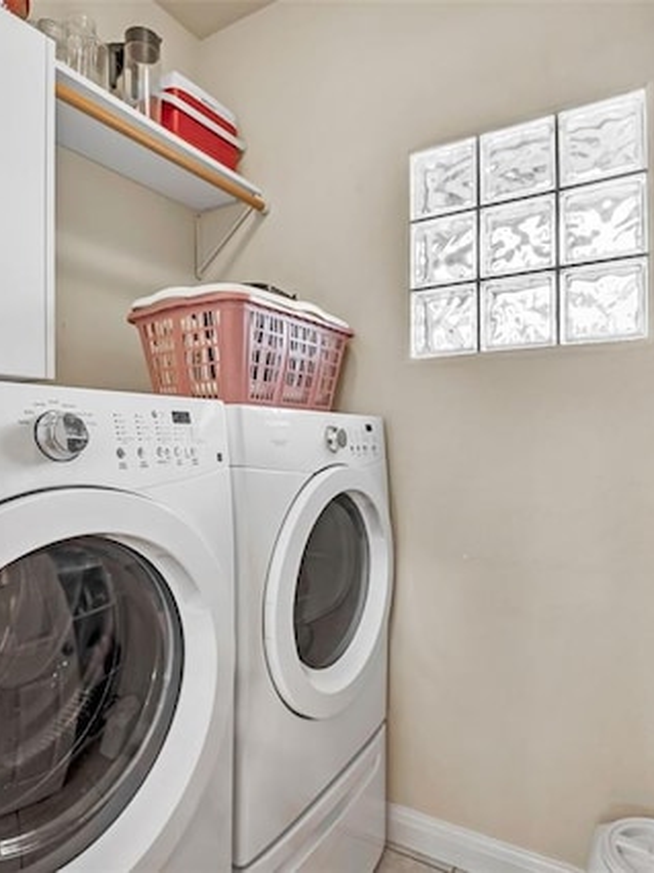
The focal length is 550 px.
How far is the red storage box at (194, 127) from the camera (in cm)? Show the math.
Edge pixels: (159, 100), (240, 162)
Real size ≈ 30.0 cm
Apparent size = √((240 - 159)² + (162 - 100)²) = 102 px
Depth = focal length × real size / apparent size = 550 × 30.0 / 102 = 161.8 cm
